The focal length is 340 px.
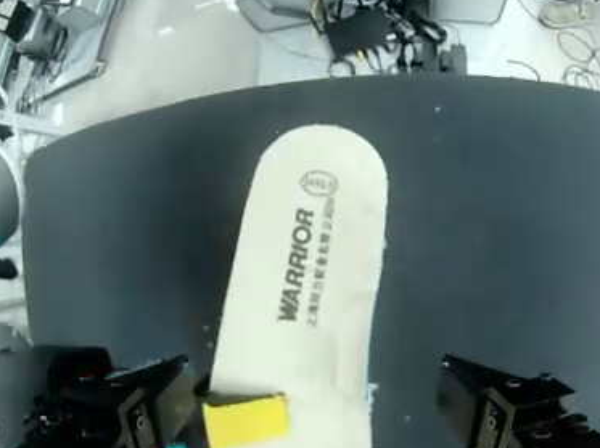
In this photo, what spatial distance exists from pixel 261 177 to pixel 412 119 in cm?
18.4

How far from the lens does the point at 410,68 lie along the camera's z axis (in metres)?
0.867

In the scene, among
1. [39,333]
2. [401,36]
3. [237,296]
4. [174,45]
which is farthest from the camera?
[174,45]

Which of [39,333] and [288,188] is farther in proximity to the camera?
[39,333]

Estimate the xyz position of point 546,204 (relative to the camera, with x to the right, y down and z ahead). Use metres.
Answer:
(0.216, -0.021, 0.243)

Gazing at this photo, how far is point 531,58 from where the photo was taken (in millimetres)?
843

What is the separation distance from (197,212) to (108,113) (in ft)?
4.744

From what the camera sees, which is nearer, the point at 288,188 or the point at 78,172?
the point at 288,188

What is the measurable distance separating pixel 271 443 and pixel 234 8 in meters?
1.490

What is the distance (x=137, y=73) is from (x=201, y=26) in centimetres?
37.9

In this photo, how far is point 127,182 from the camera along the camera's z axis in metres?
0.383

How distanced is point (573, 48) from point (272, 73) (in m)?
1.083

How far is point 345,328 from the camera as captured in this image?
14.5 centimetres

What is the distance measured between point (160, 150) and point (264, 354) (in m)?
0.302

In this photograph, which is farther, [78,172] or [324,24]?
[324,24]

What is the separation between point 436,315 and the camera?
0.896 feet

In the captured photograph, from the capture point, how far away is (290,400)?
0.467 feet

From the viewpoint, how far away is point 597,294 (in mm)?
222

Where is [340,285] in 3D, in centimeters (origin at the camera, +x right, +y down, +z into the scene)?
(1.8, 2.7, 15.0)

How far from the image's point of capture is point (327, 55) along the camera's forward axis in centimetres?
97.1

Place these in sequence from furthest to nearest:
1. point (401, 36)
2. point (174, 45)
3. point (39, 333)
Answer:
point (174, 45)
point (401, 36)
point (39, 333)

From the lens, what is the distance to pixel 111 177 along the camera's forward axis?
1.291 feet

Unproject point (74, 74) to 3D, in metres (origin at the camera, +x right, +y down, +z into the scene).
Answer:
(-1.230, -0.834, 1.425)
